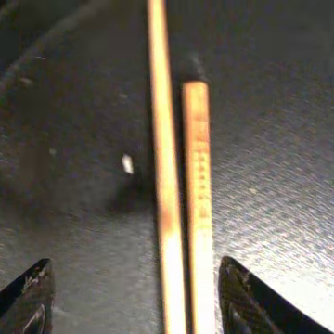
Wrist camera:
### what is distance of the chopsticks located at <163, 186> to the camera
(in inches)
4.5 inches

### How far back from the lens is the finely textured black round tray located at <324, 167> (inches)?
5.1 inches

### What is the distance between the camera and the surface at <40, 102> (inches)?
4.2 inches

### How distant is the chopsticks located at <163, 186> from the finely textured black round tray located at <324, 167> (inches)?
2.6 inches

